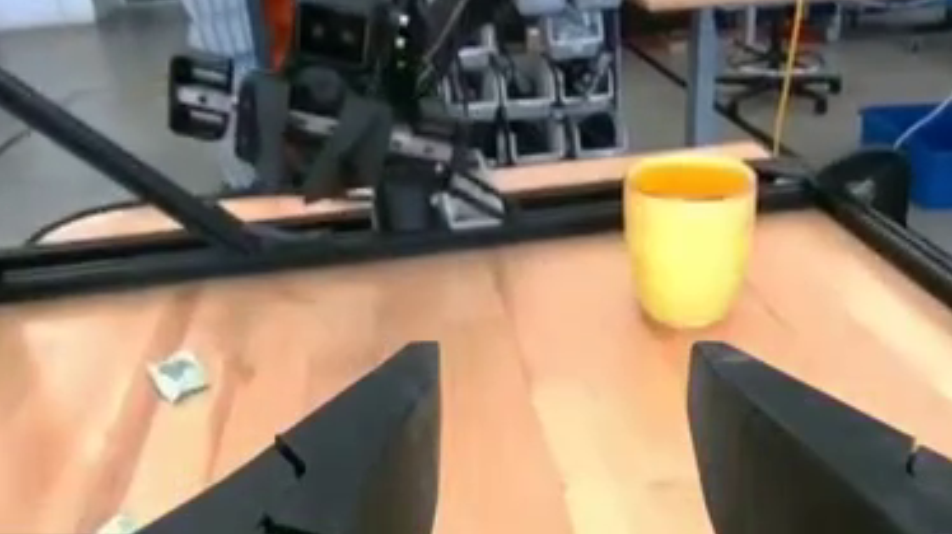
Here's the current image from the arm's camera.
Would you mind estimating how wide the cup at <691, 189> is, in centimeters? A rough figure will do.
About 8 cm, judging by the image.
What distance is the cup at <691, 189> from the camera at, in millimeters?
571 mm or so.
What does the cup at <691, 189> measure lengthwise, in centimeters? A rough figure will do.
It's 12 cm long.
